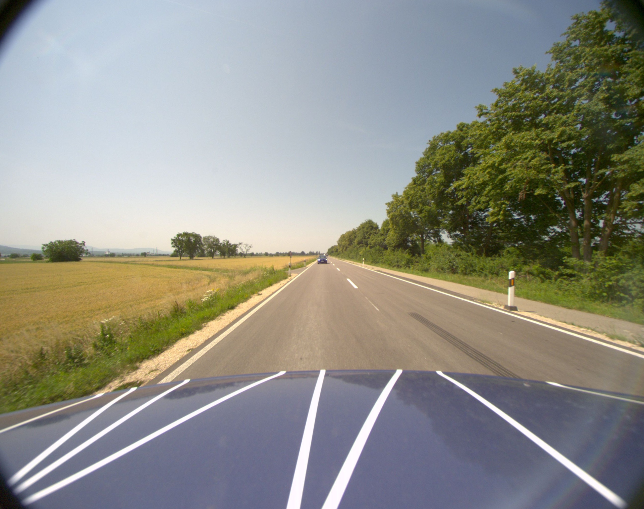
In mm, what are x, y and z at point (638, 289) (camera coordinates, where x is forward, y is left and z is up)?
(6885, -9611, -978)

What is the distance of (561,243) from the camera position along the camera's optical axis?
15357 millimetres

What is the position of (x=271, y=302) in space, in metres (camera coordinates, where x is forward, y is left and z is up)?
(8.18, 1.86, -1.66)

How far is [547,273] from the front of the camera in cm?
2343

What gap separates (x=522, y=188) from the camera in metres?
12.6

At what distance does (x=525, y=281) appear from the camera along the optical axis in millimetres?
11583

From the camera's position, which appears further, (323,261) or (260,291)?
(323,261)

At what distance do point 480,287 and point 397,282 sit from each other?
14.0ft

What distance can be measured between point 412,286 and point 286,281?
26.0ft

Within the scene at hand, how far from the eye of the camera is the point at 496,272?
12804 mm

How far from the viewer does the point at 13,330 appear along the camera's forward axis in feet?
24.2

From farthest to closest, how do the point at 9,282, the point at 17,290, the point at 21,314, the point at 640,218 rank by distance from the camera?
the point at 9,282 → the point at 17,290 → the point at 640,218 → the point at 21,314

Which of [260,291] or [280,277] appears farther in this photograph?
[280,277]

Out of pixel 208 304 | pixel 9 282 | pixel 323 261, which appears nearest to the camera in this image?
pixel 208 304

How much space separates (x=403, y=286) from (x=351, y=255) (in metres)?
65.0

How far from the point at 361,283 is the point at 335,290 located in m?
2.96

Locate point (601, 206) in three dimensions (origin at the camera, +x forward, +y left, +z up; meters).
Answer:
(12.74, -15.69, 2.83)

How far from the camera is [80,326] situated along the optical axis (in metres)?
7.27

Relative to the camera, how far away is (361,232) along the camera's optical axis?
71.9m

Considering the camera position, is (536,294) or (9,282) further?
(9,282)

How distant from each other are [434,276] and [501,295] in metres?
7.15

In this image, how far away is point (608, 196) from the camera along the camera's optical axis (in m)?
12.4

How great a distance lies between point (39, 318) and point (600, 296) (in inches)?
797
